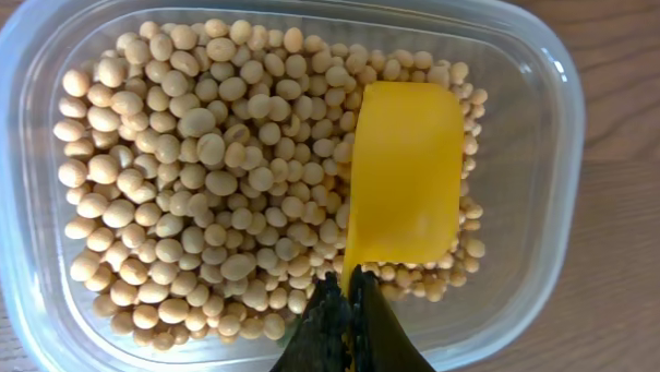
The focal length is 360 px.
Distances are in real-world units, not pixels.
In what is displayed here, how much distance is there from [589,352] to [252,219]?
0.904 ft

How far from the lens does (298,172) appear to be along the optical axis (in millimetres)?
108

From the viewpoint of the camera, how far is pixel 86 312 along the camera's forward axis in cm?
9.2

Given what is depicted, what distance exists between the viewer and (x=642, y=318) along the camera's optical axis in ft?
0.84

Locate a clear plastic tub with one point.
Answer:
(555, 129)

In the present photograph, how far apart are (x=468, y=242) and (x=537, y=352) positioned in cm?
15.2

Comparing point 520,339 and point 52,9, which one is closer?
point 52,9

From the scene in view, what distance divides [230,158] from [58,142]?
0.129 feet

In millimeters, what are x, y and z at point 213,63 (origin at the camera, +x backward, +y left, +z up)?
(-95, 32, 33)

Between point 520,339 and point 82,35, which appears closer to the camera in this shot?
point 82,35

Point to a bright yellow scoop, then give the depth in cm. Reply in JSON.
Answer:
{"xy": [408, 178], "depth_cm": 10.4}

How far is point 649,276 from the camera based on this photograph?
24.9 centimetres

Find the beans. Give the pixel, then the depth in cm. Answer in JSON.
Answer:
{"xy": [206, 174], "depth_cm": 9.8}

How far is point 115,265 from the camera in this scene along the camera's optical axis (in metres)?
0.10

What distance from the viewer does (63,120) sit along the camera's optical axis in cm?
8.3

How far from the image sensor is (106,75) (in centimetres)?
8.3

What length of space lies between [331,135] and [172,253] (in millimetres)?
58

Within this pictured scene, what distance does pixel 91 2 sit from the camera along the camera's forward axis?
0.08 meters

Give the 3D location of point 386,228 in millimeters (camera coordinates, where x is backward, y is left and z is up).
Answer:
(-106, -17, -13)

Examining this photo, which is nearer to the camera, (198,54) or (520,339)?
(198,54)
